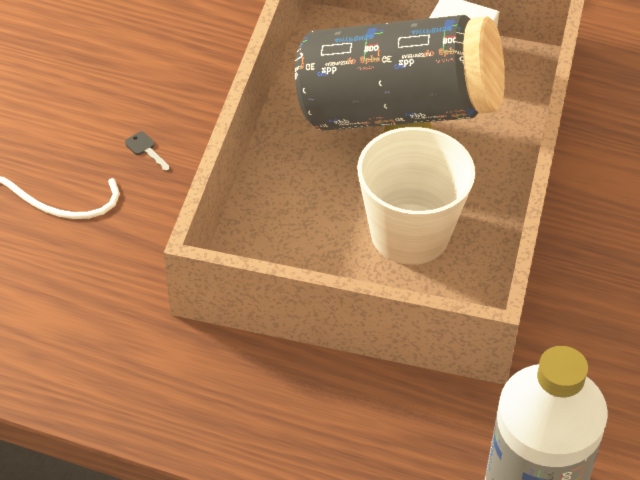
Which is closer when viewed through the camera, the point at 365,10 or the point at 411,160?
the point at 411,160

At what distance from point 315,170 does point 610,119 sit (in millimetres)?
261

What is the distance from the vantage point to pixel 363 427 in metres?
1.08

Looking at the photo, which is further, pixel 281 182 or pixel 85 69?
pixel 85 69

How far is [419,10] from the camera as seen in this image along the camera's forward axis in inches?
52.77

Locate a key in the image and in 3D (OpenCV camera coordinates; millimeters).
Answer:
(145, 147), at (-146, -77, 1247)

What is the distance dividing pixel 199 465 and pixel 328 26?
0.46m

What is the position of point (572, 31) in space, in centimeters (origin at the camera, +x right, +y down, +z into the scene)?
(20.9, -17.3, 123.9)

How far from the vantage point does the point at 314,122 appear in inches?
47.10

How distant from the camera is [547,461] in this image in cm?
94.8

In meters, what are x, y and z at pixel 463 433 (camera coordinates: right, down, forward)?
(0.103, 0.139, 1.076)

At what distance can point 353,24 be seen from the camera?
1347 millimetres

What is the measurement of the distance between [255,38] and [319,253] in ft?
0.63

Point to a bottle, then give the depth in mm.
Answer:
[548, 421], 935 mm

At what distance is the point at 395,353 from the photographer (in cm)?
110.7

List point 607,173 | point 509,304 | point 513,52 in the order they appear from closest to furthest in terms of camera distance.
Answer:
point 509,304 < point 607,173 < point 513,52

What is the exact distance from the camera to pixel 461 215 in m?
1.20

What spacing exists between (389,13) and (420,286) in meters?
0.31

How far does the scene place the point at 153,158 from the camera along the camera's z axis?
1.24 meters
